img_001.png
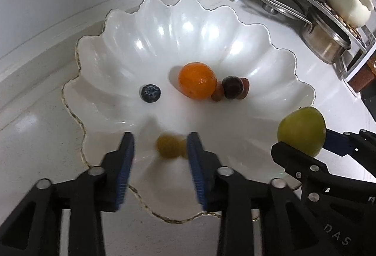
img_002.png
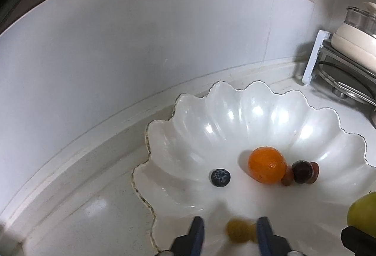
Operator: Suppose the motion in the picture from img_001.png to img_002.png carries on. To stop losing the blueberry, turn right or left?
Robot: right
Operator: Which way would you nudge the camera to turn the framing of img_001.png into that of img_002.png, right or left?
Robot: left
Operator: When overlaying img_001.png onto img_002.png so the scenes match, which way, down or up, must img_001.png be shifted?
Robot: down
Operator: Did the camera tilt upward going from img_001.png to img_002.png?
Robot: yes
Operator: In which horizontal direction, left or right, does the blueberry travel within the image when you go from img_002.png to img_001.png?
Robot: left
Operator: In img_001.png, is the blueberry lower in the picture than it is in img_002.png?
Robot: no
